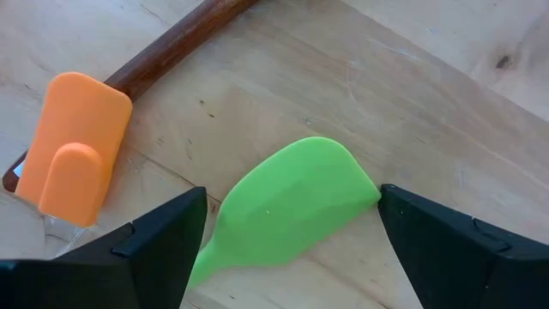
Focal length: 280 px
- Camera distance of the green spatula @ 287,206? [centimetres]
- I'd say 10.0 cm.
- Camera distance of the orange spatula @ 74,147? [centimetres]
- I'd say 9.5 cm.
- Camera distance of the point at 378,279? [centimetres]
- I'd say 10.3 cm.
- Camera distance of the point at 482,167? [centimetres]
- I'd say 9.1 cm.
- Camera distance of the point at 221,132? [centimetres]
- I'd say 9.6 cm.
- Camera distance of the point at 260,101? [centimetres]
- I'd say 9.2 cm.
